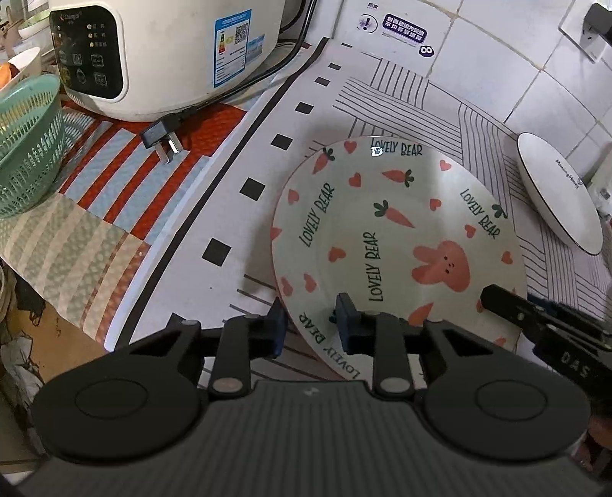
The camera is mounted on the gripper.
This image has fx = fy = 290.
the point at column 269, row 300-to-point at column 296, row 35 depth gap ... 17.5 centimetres
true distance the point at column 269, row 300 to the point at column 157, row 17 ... 21.2 centimetres
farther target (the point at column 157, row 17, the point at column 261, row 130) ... the point at column 261, row 130
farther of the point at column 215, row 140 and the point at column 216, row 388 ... the point at column 215, row 140
